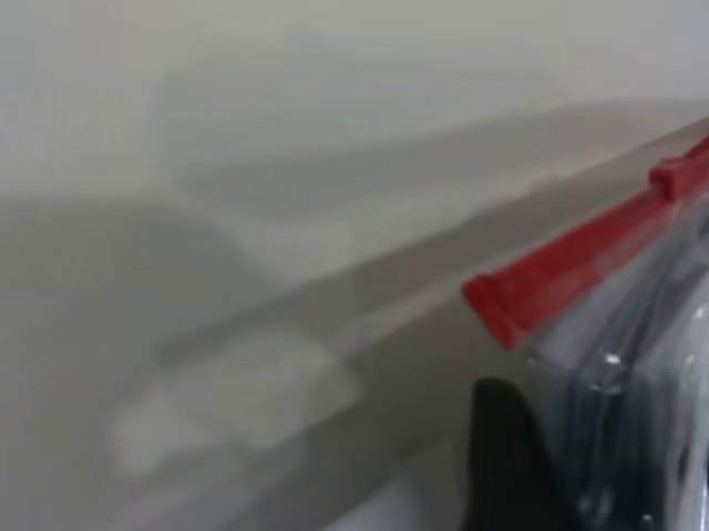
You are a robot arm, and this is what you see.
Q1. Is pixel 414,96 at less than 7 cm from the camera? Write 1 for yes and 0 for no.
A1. 0

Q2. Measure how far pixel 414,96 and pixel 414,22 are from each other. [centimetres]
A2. 1.4

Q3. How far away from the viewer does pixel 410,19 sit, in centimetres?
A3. 12.7

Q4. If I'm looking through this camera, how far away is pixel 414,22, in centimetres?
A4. 12.7

